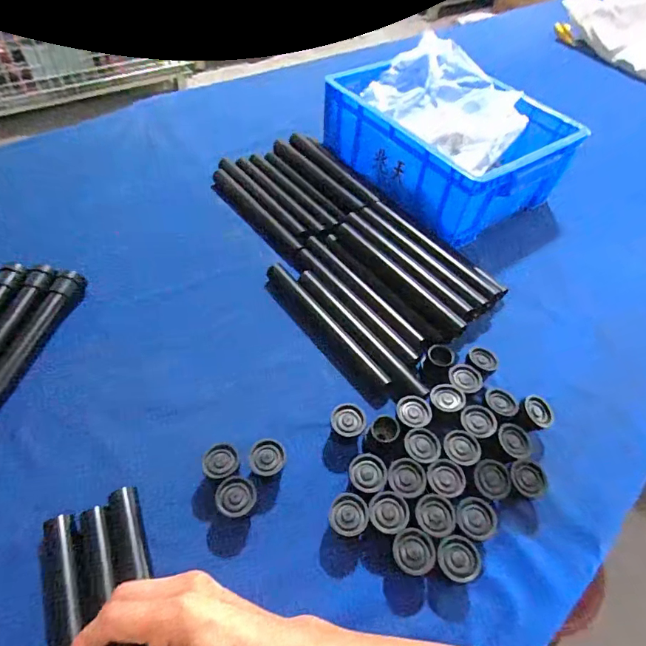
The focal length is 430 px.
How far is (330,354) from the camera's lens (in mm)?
517

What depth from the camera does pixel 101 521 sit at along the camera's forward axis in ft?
1.25

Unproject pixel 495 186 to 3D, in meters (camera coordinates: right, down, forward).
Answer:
(0.229, -0.181, 0.575)

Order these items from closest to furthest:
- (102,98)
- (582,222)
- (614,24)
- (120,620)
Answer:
1. (120,620)
2. (614,24)
3. (582,222)
4. (102,98)

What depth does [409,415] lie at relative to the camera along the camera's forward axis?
44.3 centimetres

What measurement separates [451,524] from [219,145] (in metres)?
0.80

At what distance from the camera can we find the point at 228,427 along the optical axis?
0.47 metres

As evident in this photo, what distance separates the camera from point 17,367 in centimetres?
48.5

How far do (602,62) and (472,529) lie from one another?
1264mm

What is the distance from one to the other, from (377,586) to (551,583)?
15.9cm

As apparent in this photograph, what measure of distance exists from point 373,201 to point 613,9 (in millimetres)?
995

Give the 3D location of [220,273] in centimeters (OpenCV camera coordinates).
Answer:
(-13.8, -6.6, 58.3)

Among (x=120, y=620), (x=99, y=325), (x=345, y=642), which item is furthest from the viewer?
(x=99, y=325)

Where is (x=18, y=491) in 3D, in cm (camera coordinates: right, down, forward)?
(-30.2, 16.8, 43.1)

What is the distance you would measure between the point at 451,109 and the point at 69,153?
26.74 inches

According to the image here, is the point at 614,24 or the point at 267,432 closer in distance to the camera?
the point at 267,432

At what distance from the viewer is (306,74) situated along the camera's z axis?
86.0cm

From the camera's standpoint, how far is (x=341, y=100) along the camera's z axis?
2.241 feet

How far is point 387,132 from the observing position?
63.7cm

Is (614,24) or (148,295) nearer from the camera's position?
(148,295)

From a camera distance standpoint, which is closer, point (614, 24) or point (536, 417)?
point (536, 417)

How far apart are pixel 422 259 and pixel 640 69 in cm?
93.9

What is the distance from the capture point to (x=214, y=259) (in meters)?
0.60
